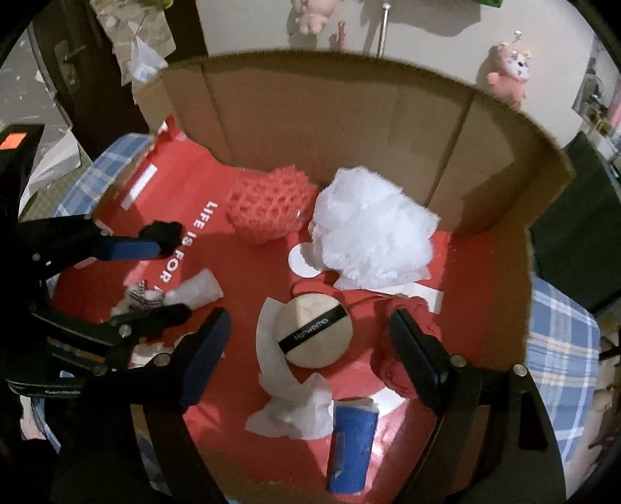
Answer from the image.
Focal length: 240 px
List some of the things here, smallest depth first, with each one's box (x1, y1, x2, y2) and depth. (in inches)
crumpled white tissue: [245, 297, 333, 440], 5.1 in
cardboard box: [138, 52, 572, 502], 5.2 in
red mesh sponge: [376, 297, 442, 399], 5.4 in
crumpled white tissue: [309, 166, 440, 290], 5.7 in
round beige powder puff: [274, 293, 353, 369], 6.3 in
red mesh sponge: [227, 166, 314, 245], 6.5 in

